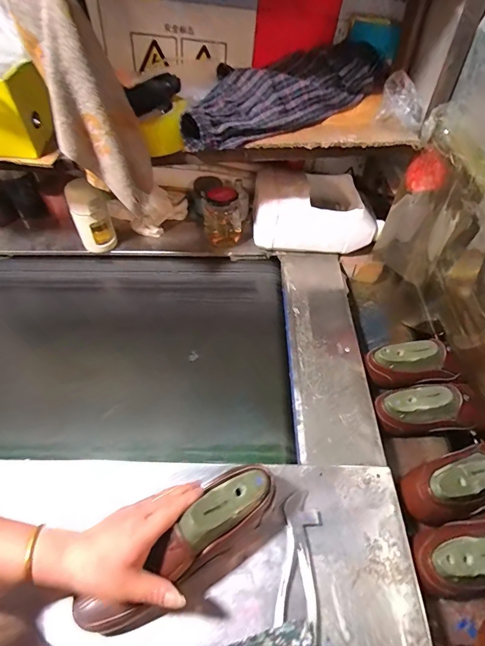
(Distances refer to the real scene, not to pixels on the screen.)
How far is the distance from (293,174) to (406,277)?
34.8 cm

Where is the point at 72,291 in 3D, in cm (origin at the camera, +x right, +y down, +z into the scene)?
(-37.6, -7.0, 81.9)

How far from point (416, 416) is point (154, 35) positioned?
0.84 meters

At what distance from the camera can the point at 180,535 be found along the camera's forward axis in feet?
1.35

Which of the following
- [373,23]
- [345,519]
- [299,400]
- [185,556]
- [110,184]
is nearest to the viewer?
[185,556]

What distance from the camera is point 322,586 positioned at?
1.495ft

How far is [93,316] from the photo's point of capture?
80.2cm

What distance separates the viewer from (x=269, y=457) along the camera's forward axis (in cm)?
57.4

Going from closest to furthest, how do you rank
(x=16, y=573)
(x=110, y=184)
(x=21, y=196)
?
(x=16, y=573), (x=110, y=184), (x=21, y=196)

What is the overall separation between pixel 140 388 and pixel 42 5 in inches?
21.53

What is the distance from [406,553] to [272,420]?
0.822 feet

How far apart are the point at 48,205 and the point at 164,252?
1.058 feet

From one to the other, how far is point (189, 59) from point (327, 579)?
0.93 meters

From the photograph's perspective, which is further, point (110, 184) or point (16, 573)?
point (110, 184)

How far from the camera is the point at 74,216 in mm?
763

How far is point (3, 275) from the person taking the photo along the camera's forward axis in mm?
826

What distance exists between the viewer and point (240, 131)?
0.61m

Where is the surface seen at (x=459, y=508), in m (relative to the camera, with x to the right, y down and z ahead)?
(0.306, 0.262, 0.522)

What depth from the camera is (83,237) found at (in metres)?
0.81

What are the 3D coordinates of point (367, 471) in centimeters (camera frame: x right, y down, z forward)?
(18.2, 21.6, 53.8)

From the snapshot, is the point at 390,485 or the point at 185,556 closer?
the point at 185,556

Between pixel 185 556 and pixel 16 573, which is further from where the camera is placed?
pixel 185 556

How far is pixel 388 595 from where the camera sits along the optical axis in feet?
1.49
